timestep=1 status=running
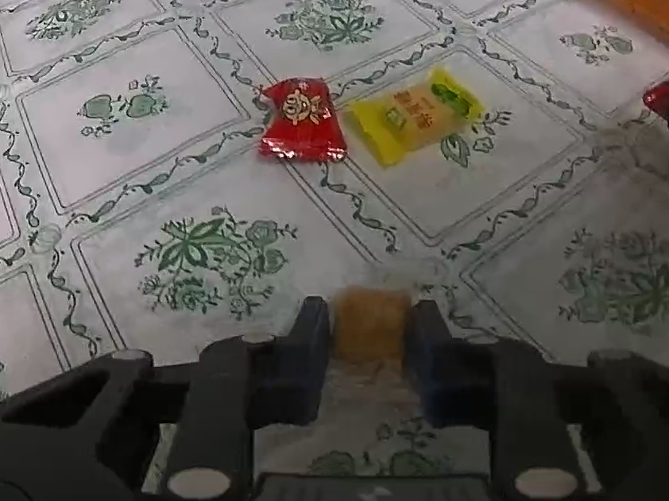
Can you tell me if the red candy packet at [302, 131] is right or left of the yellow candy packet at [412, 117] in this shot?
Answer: Left
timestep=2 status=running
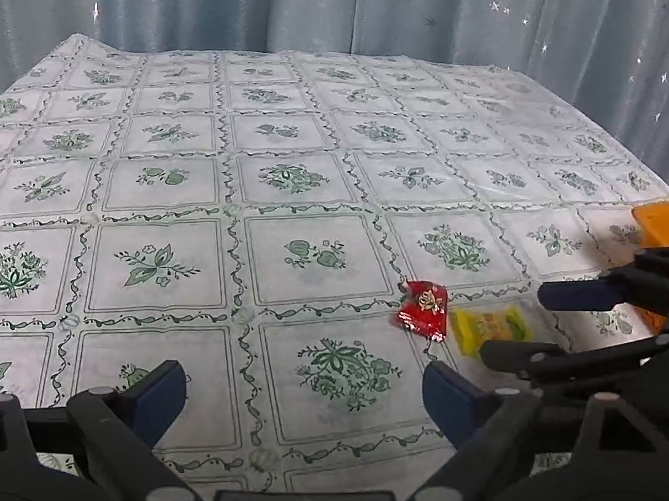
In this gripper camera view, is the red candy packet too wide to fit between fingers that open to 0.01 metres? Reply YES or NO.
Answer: YES
